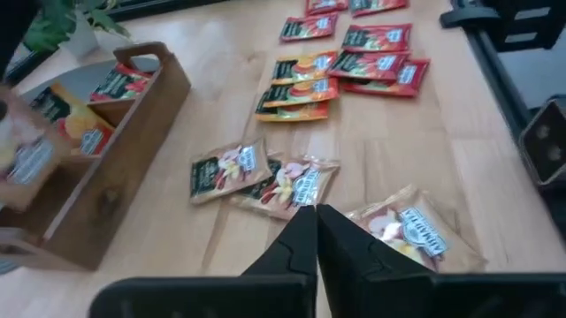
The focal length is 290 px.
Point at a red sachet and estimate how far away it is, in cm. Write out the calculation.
Pixel: (313, 26)
Endpoints: (283, 29), (335, 25)
Apparent size = √((335 - 283)² + (29 - 25)²) = 52 px
Actual size ≈ 7.5 cm
Depth = focal length × actual size / apparent size = 290 × 7.5 / 52 = 41.8 cm
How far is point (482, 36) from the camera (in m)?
0.306
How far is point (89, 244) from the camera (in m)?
0.227
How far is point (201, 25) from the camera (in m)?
0.499
